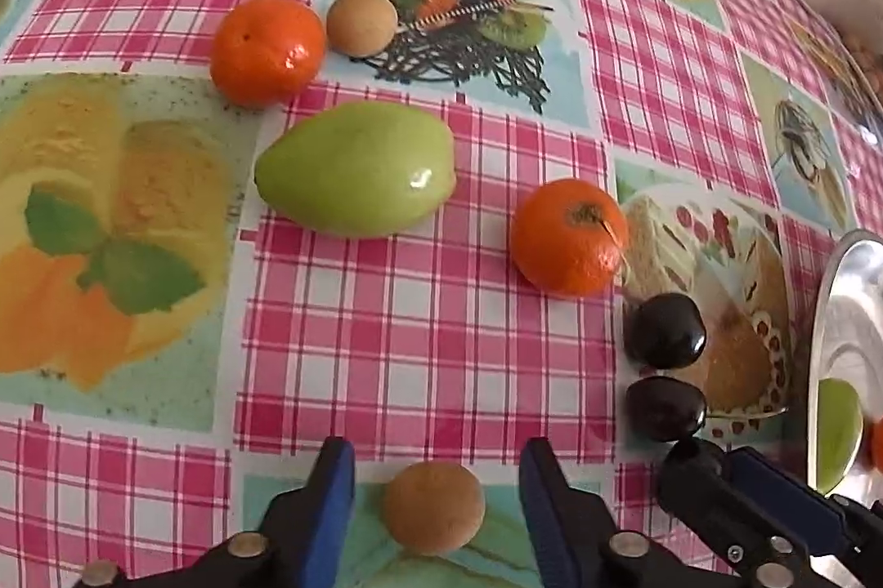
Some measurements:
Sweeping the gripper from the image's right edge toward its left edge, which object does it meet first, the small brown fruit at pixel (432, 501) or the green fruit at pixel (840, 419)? The green fruit
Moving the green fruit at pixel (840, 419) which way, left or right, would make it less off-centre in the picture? Left
